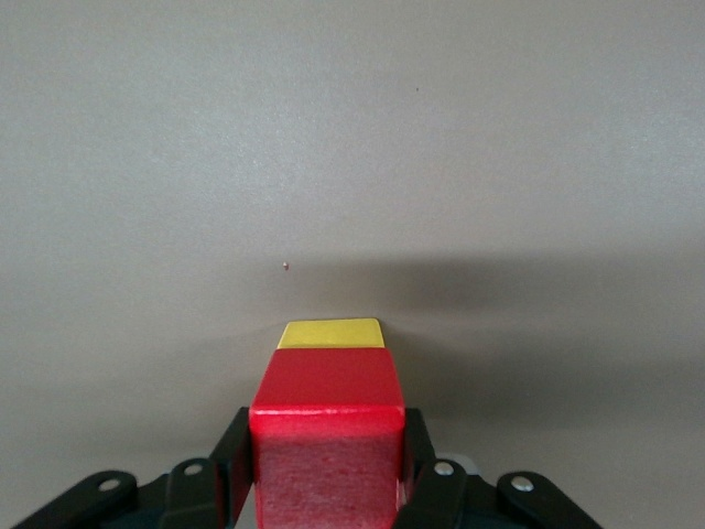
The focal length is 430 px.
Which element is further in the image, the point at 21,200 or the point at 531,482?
the point at 21,200

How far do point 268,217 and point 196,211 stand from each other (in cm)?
3.8

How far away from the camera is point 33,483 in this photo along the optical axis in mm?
242

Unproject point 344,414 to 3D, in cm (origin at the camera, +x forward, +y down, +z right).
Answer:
(13.7, 4.7, -0.4)

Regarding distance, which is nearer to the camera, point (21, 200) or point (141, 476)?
point (21, 200)

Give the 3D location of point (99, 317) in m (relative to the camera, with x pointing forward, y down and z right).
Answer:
(0.231, 0.026, -0.140)

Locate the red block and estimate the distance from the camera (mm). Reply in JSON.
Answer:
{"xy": [326, 410], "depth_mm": 137}

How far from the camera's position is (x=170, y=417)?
9.42 inches

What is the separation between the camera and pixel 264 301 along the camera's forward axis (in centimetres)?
23.2

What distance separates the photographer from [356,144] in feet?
0.73

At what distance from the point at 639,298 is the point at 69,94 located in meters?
0.32

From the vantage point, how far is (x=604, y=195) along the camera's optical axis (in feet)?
0.75

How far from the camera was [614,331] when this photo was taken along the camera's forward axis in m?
0.24

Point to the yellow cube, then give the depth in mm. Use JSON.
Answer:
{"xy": [329, 333], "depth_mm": 209}

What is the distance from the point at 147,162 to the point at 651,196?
27.0cm

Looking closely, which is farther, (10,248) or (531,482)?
(10,248)

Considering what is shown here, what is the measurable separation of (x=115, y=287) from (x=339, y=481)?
0.17 m

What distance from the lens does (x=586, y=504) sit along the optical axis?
0.832ft

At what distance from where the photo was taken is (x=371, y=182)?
225mm
